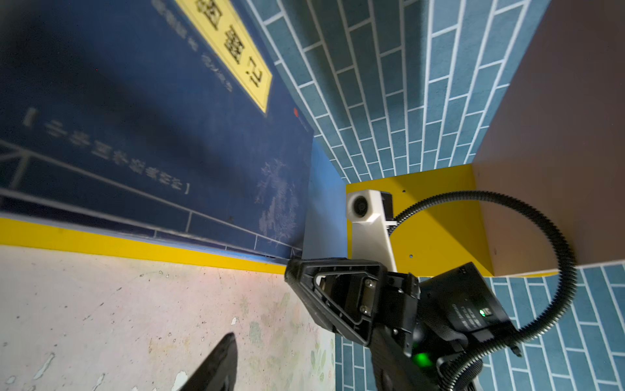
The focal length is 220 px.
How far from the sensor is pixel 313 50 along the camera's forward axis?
15.37 inches

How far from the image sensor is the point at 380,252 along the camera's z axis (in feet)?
0.652

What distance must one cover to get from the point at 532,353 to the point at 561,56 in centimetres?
76.7

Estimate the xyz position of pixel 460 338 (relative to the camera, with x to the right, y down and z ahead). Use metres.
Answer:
(0.132, 0.098, 0.184)

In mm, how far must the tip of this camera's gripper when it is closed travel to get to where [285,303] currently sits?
436

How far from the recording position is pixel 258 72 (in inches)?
5.72

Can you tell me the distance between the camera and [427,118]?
1.724ft

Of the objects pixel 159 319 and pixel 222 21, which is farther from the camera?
pixel 159 319

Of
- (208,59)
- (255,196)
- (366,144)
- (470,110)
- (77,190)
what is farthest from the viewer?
(366,144)

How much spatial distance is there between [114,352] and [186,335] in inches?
3.14

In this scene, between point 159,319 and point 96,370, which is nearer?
point 96,370

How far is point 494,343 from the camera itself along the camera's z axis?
170 mm

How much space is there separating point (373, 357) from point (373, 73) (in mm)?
467

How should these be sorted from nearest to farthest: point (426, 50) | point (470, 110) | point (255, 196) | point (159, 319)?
1. point (255, 196)
2. point (159, 319)
3. point (426, 50)
4. point (470, 110)

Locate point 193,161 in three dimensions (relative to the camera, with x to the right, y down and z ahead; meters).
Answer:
(-0.051, -0.022, 0.101)

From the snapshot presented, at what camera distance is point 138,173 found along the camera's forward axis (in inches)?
3.16

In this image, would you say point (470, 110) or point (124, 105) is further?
point (470, 110)

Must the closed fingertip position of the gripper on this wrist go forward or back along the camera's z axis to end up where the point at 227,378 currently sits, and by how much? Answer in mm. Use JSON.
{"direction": "back", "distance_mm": 19}

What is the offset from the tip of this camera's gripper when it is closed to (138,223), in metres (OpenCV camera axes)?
(-0.059, -0.048, -0.014)

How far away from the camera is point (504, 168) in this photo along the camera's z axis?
0.294 metres

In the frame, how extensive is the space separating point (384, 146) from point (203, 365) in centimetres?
65.8

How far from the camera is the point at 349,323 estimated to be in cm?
16.6

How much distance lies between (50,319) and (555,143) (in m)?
0.456

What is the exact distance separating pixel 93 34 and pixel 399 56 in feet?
1.477

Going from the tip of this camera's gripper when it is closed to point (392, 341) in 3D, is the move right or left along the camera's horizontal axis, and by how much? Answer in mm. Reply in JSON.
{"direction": "right", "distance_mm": 35}

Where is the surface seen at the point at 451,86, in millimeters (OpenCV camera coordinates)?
(298, -240, 444)

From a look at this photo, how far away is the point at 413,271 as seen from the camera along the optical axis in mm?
424
